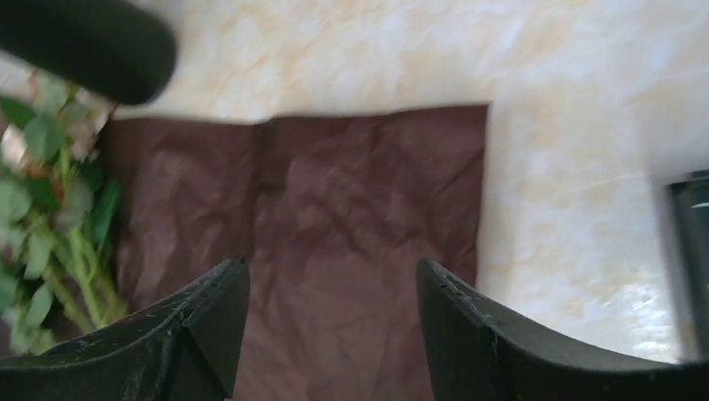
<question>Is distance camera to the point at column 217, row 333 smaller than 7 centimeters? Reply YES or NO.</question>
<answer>NO</answer>
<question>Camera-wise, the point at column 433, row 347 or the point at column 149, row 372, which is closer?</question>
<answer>point at column 149, row 372</answer>
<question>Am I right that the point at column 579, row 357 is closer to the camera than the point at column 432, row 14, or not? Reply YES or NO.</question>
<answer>YES</answer>
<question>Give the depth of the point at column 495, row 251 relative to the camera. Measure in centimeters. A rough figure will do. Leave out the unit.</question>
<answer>26</answer>
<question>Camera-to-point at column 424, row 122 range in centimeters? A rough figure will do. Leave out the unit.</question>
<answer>26</answer>
